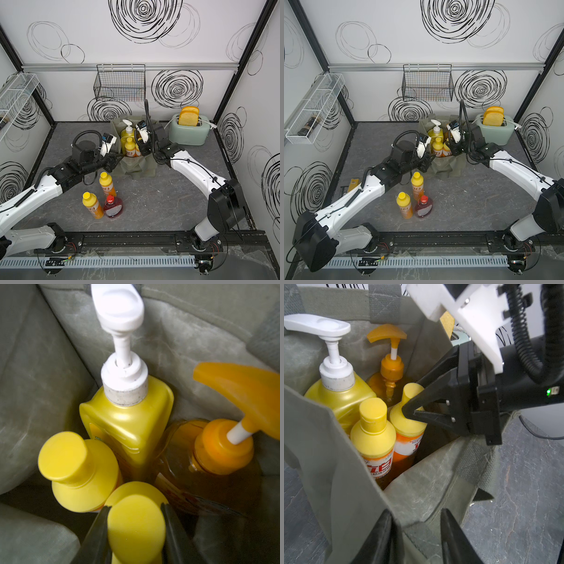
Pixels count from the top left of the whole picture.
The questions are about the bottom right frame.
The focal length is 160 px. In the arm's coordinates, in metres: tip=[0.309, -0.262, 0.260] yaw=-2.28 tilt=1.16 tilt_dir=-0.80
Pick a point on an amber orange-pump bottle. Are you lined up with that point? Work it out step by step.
Amber orange-pump bottle: pixel (389, 368)
Spot straight below the gripper: (388, 546)
Gap right in the image ≈ -0.033 m
Gap up in the image ≈ 0.185 m
Image right, in the arm's axes = (cos(yaw), sin(yaw)) = (cos(-2.28), sin(-2.28)) = (-0.651, -0.759)
Image up, in the arm's axes = (-sin(yaw), cos(yaw)) = (0.759, -0.651)
Move = gap right × image right + gap up × image up = -0.033 × (-0.651, -0.759) + 0.185 × (0.759, -0.651) = (0.162, -0.095) m
New position = tip + move = (0.309, -0.262) + (0.162, -0.095) = (0.471, -0.357) m
Distance to move = √(0.162² + (-0.095)²) = 0.188 m
Lined up (within 0.02 m)? 0.188 ≥ 0.02, so no
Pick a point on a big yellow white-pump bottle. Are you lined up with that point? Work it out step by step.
Big yellow white-pump bottle: pixel (338, 393)
Spot straight below the gripper: (388, 546)
Gap right in the image ≈ -0.085 m
Gap up in the image ≈ 0.121 m
Image right, in the arm's axes = (cos(yaw), sin(yaw)) = (cos(-2.28), sin(-2.28)) = (-0.651, -0.759)
Image up, in the arm's axes = (-sin(yaw), cos(yaw)) = (0.759, -0.651)
Move = gap right × image right + gap up × image up = -0.085 × (-0.651, -0.759) + 0.121 × (0.759, -0.651) = (0.147, -0.014) m
New position = tip + move = (0.309, -0.262) + (0.147, -0.014) = (0.456, -0.276) m
Distance to move = √(0.147² + (-0.014)²) = 0.148 m
Lined up (within 0.02 m)? 0.148 ≥ 0.02, so no
